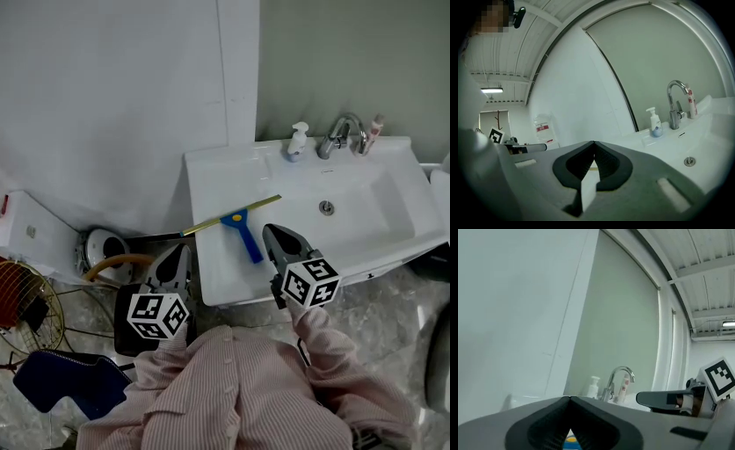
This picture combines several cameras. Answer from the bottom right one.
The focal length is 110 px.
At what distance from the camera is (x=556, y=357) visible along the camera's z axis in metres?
0.490

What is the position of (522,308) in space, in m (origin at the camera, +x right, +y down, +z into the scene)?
(-0.301, -0.134, 0.395)

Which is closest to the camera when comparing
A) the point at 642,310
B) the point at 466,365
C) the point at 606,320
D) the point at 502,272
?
the point at 466,365

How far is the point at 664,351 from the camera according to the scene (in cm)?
158.3

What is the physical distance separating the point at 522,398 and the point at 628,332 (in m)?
1.016

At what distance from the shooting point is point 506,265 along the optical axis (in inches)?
13.54

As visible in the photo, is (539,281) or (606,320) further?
(606,320)

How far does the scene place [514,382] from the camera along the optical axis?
1.182 ft

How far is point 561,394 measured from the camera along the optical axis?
19.54 inches

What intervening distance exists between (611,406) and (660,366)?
1739 millimetres

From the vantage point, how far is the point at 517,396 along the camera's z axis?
1.133 ft

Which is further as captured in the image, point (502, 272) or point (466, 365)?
point (502, 272)

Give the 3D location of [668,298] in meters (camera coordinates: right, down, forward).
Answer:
(1.210, -0.658, 1.768)

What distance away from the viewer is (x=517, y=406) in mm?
319

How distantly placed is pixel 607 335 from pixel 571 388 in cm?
48.4

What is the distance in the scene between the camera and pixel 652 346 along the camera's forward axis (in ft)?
4.843

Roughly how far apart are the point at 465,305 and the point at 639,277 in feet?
5.801

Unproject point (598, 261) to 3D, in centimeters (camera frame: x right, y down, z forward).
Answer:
(4.9, -70.5, 93.2)

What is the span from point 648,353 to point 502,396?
4.835 feet

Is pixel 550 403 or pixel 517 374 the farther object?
pixel 517 374

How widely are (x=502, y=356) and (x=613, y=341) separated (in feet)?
2.614

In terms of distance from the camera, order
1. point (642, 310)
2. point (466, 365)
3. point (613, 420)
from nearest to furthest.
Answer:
1. point (613, 420)
2. point (466, 365)
3. point (642, 310)

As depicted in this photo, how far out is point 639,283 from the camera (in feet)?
4.643
